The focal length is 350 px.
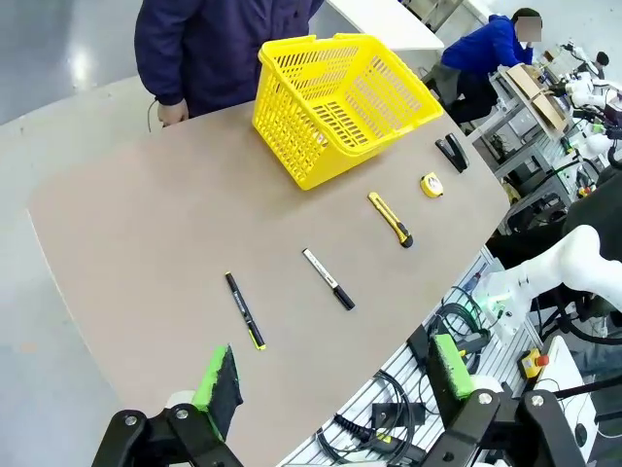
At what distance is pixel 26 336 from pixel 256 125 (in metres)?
1.185

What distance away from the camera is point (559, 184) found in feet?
6.245

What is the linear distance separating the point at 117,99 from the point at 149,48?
3.922 ft

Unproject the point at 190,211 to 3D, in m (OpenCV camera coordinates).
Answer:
(-0.200, -0.042, 0.572)

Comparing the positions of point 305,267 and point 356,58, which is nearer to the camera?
point 305,267

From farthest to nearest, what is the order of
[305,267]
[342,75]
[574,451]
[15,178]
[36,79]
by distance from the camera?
[36,79] → [15,178] → [342,75] → [305,267] → [574,451]

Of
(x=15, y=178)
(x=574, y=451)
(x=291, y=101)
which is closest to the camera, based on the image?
(x=574, y=451)

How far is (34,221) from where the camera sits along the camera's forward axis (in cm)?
44.4

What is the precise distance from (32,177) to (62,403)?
3.232ft

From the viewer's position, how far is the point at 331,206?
70.5 cm

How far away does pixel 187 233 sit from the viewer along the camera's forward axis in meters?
0.555

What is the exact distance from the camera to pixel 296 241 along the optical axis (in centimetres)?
63.9

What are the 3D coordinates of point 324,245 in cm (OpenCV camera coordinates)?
(2.9, 1.7, 66.0)

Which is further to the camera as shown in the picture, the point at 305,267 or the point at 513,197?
the point at 513,197

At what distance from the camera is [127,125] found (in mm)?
1559

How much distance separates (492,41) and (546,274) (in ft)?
5.942

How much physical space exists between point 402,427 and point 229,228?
58.5cm

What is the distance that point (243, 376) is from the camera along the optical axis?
50.3 centimetres

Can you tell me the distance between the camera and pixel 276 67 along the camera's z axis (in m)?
0.527

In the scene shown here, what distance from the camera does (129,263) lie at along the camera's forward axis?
1.627 ft

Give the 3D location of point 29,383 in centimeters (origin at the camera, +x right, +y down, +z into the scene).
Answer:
(-104.1, 54.9, 93.3)

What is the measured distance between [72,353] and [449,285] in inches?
50.88
